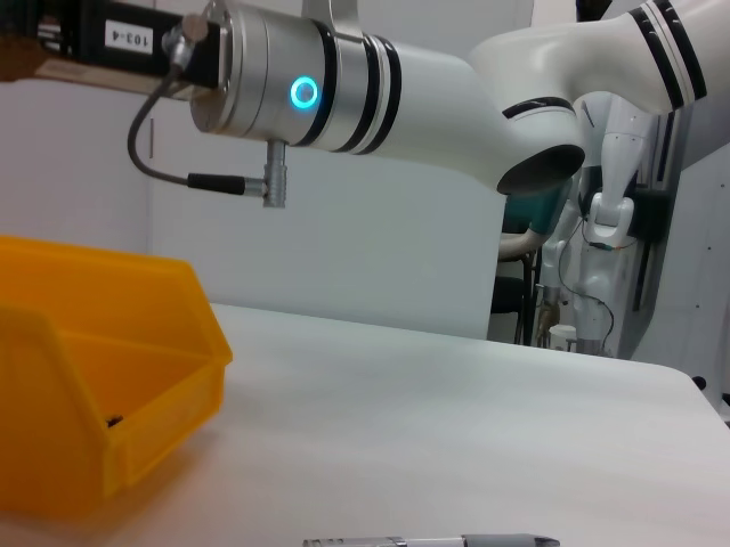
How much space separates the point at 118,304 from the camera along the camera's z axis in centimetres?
47.0

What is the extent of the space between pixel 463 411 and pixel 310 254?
0.296m

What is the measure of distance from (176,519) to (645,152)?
5.555ft

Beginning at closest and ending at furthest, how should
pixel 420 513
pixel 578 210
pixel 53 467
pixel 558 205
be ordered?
1. pixel 53 467
2. pixel 420 513
3. pixel 558 205
4. pixel 578 210

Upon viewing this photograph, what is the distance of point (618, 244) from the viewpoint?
1742 mm

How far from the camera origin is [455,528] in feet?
1.311

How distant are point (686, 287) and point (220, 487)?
5.843ft

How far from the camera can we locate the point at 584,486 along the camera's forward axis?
46.0cm

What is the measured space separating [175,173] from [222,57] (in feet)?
1.460

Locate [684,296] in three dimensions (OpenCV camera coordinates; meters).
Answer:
(0.894, 0.057, 1.915)

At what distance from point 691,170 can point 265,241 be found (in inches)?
57.20

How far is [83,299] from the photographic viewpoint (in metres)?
0.475

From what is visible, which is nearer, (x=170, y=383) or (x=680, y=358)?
(x=170, y=383)

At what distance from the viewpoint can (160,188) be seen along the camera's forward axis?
0.799 meters

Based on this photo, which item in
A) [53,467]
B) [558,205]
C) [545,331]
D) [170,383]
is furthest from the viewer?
[545,331]

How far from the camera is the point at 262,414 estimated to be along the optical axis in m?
0.525

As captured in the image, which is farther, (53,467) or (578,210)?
(578,210)

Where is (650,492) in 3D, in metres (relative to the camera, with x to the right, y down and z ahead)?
(0.192, 0.142, 0.459)

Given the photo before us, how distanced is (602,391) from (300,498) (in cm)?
33.6

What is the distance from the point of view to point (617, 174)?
5.754 ft

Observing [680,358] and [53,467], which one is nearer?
[53,467]

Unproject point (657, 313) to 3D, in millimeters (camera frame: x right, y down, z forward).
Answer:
(832, 105, 1943)

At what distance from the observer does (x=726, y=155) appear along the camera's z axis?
5.947 ft
